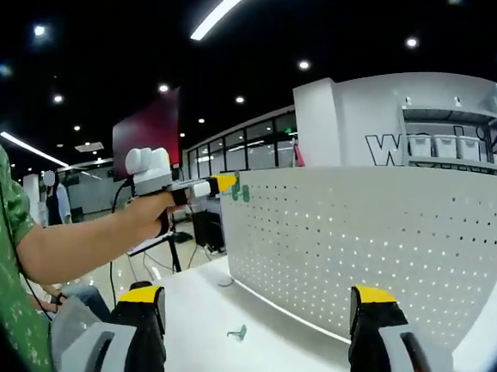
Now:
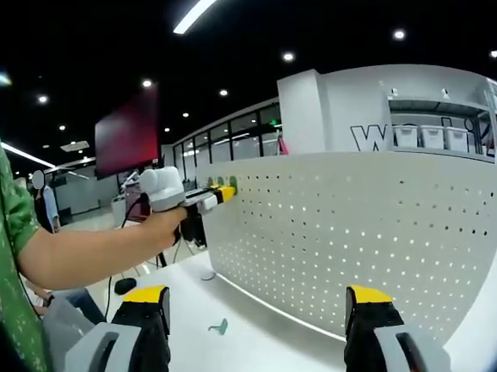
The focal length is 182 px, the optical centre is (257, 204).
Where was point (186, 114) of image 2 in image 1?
[201, 120]
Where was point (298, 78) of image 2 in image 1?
[314, 87]
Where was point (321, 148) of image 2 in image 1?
[336, 157]
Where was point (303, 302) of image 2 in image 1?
[314, 306]
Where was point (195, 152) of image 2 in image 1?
[210, 158]
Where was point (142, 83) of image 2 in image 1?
[158, 88]
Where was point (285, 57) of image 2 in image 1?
[301, 65]
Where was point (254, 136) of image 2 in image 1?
[269, 143]
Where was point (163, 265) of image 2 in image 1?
[178, 269]
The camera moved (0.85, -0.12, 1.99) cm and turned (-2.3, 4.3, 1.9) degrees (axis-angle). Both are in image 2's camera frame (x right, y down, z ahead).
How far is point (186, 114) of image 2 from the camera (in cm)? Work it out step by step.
Match in image 1: (201, 120)
Lens distortion: too large to triangulate
Depth by eye ≈ 414.5 cm
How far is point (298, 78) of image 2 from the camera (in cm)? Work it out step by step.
Match in image 1: (314, 87)
Lens distortion: too large to triangulate
Depth by eye ≈ 227.8 cm
